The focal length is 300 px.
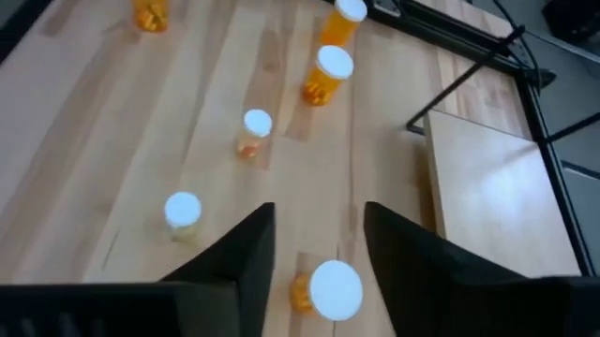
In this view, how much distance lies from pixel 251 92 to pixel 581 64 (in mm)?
3722

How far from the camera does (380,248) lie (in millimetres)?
91

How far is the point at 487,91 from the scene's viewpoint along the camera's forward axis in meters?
0.544

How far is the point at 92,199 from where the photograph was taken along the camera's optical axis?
26.8 centimetres

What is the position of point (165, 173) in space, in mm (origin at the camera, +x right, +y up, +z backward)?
(-131, -7, -298)

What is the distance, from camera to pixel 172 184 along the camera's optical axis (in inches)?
11.65

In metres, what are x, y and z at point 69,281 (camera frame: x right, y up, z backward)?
(-0.181, -0.091, -0.238)

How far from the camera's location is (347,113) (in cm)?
41.1

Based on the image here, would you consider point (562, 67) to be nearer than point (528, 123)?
No

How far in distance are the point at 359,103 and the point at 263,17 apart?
0.186 metres

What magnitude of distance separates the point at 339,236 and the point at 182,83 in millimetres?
247

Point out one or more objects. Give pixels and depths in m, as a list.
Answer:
- orange bottle [322,287]: 0.236 m

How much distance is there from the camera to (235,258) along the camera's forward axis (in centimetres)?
6.6

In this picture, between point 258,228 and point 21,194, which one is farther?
point 21,194

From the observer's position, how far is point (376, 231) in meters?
0.093

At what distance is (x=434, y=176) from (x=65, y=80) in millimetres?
413

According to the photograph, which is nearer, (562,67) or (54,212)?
(54,212)

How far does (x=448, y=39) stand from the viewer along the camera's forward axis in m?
0.545
